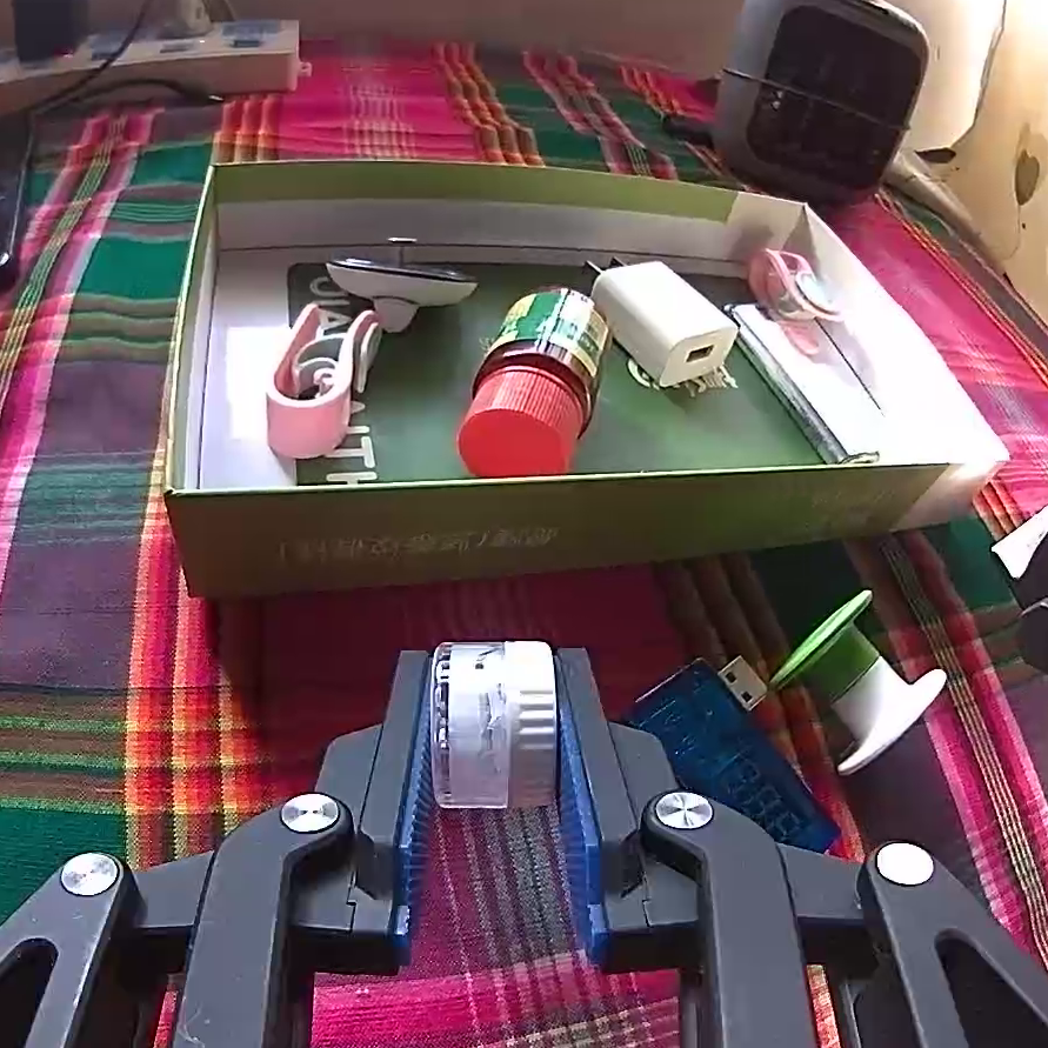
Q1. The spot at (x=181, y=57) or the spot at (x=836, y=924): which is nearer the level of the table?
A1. the spot at (x=181, y=57)

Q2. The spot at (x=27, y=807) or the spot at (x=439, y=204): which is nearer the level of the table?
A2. the spot at (x=27, y=807)

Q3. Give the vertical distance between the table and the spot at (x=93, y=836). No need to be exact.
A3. 0 mm

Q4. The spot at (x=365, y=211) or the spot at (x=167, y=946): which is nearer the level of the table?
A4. the spot at (x=365, y=211)

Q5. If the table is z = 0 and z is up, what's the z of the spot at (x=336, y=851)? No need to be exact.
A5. 62 mm

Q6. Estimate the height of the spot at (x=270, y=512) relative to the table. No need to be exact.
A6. 33 mm

